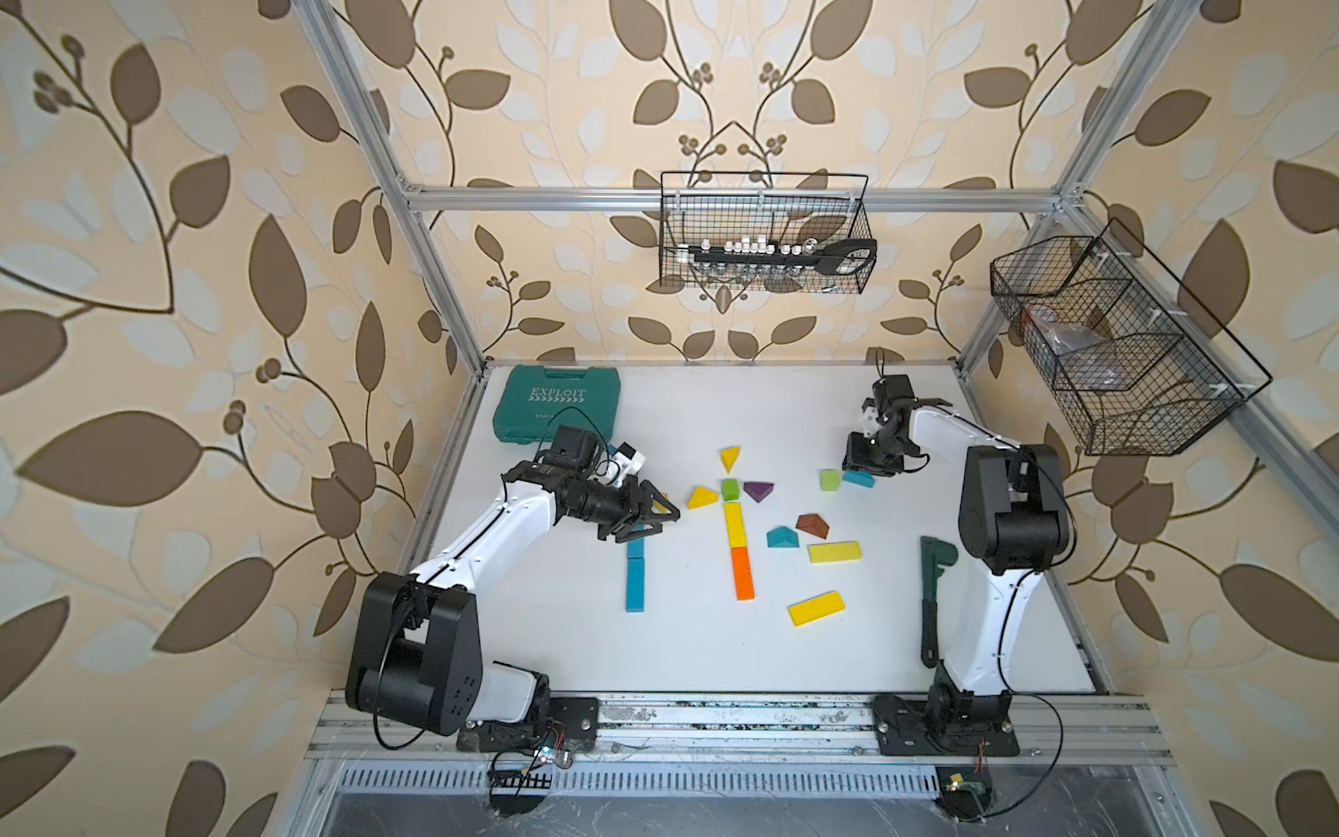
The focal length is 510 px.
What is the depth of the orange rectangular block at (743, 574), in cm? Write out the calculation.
Endpoints: (738, 547), (748, 602)
Actual size ≈ 9.4 cm
Size in the image = √((748 − 738)² + (602 − 547)²) = 56 px
Distance from the camera = focal length × actual size / size in the image = 510 × 9.4 / 56 = 85.6 cm
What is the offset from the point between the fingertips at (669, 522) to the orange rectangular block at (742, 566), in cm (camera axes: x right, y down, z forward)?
12.4, 9.8, 9.8
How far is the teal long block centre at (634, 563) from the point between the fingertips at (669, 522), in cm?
15.4
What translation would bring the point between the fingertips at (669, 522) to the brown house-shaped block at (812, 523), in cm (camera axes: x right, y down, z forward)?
25.7, 2.9, 13.2
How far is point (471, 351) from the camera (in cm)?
121.7
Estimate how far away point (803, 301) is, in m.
1.14
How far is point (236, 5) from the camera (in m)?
0.66
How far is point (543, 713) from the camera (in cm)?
68.3
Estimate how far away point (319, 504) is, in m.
0.75
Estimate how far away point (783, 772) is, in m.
0.72
